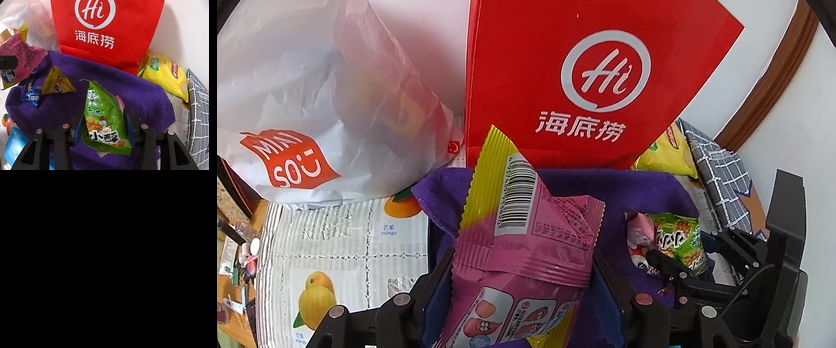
[INFO] the spot at column 52, row 110 z-depth: 16.6 cm
[INFO] the green chicken-crisp packet seen at column 105, row 118 z-depth: 8.2 cm
[INFO] the purple towel seen at column 141, row 94 z-depth: 19.4 cm
[INFO] the red bag seen at column 108, row 20 z-depth: 13.0 cm
[INFO] the yellow chip bag seen at column 167, row 76 z-depth: 19.4 cm
[INFO] the spot at column 164, row 109 z-depth: 15.6 cm
[INFO] the spot at column 74, row 105 depth (from camera): 17.8 cm
